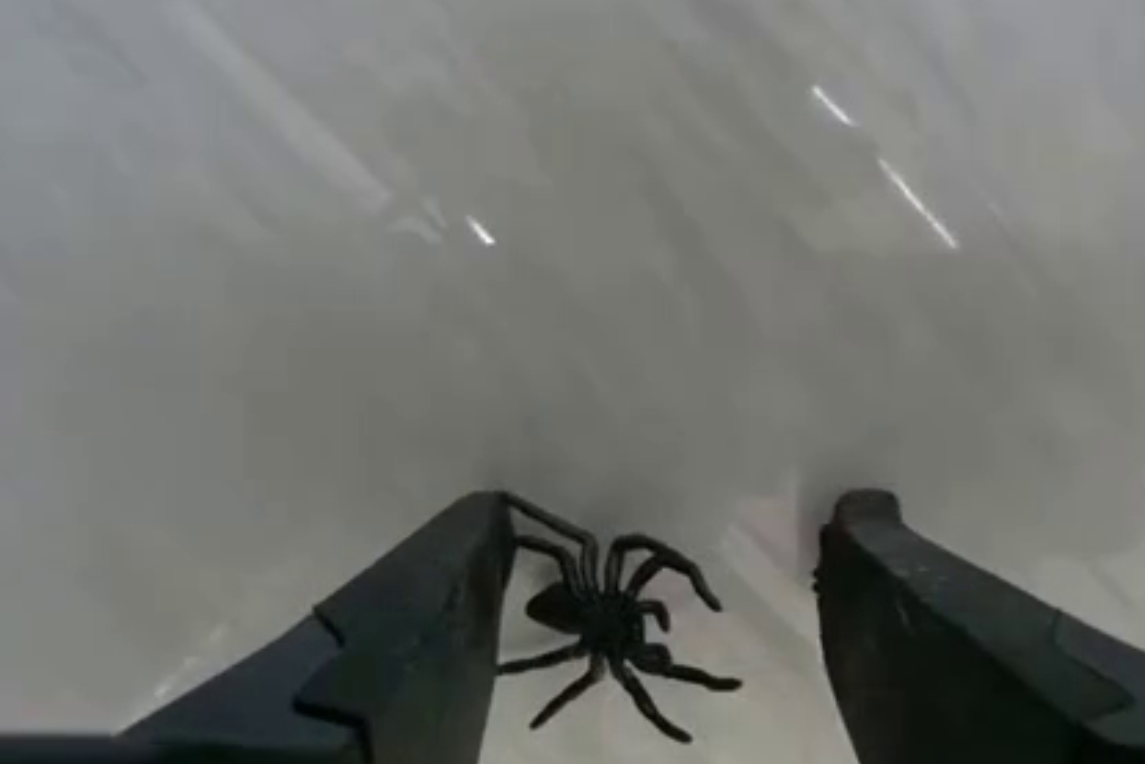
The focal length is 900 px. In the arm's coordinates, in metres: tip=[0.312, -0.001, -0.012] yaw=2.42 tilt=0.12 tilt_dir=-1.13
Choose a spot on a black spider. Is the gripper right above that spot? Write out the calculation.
Black spider: at (600, 610)
Spot straight below the gripper: (674, 554)
Error right in the picture ≈ -0.008 m
Error up in the picture ≈ -0.003 m
Picture right, in the arm's axes = (cos(yaw), sin(yaw)) = (cos(2.42), sin(2.42)) = (-0.751, 0.661)
Picture up, in the arm's axes = (-sin(yaw), cos(yaw)) = (-0.661, -0.751)
Move = error right * picture right + error up * picture up = -0.008 * (-0.751, 0.661) + (-0.003) * (-0.661, -0.751) = (0.008, -0.003) m
Target = tip + move = (0.312, -0.001) + (0.008, -0.003) = (0.320, -0.004) m
Distance to move = sqrt(0.008^2 + (-0.003)^2) = 0.009 m
Lined up (within 0.02 m)? 0.009 < 0.02, so yes
